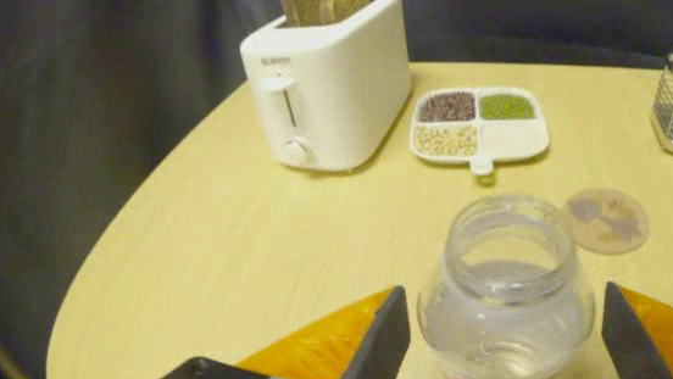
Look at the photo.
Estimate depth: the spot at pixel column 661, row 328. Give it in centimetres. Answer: It's 8.5cm away.
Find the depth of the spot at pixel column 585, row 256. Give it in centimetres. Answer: 27.9cm, roughly.
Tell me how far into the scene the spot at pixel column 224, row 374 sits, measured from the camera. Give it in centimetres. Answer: I'd estimate 9.3cm.
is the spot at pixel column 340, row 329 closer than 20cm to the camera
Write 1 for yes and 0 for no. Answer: 1
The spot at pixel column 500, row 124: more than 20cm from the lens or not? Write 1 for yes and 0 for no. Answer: 1
